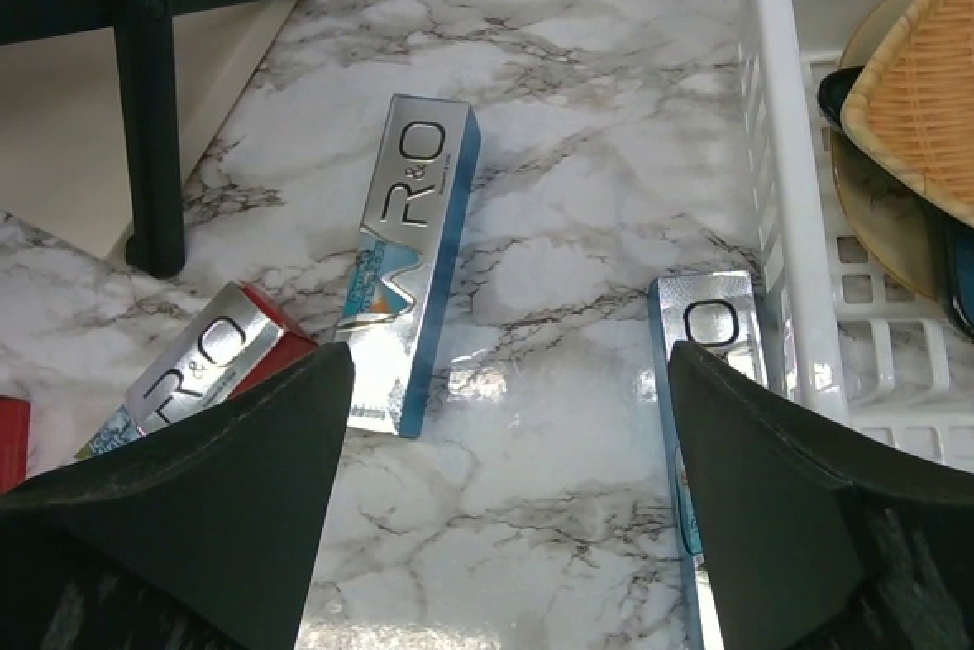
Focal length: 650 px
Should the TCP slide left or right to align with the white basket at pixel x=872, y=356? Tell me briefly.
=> Should be right.
